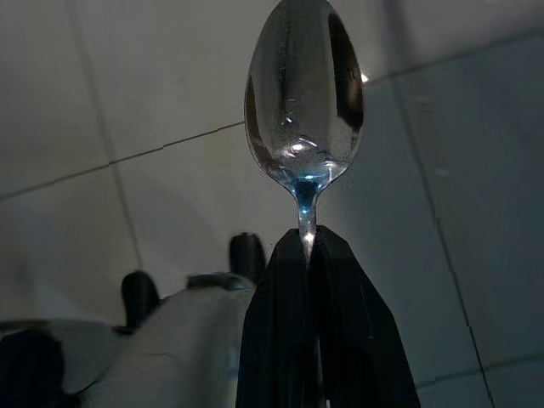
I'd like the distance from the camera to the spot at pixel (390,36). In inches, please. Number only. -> 26.2
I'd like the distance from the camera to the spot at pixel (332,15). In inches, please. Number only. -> 4.4
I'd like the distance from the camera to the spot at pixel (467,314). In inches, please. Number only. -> 24.7
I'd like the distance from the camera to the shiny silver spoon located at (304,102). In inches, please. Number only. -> 4.4
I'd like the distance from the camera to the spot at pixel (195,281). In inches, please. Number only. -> 12.0
